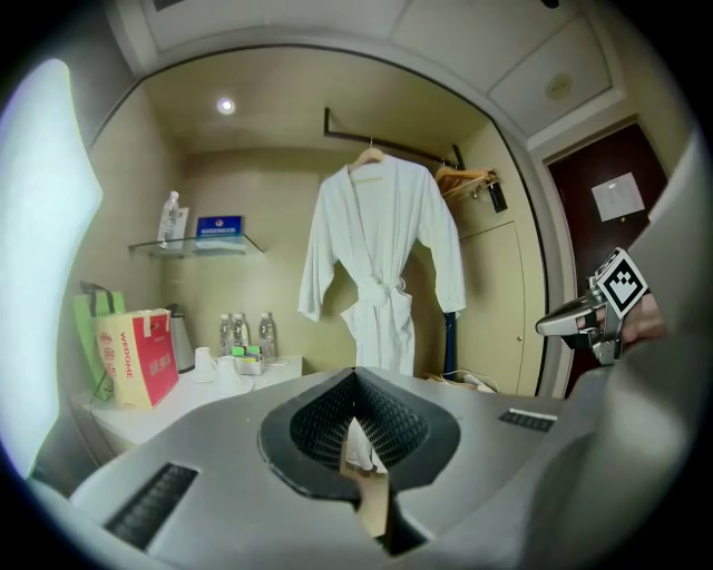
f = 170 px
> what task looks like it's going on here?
It looks like a gripper is being used around a hotel-style closet, possibly to handle the white robe, though the exact task isn't clear.
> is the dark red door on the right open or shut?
The dark red door is shut.
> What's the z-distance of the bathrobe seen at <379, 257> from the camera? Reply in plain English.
Relative to the camera, the bathrobe seen at <379, 257> sits at a depth of 58.7 cm.
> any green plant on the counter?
No, there's no plant on the counter.
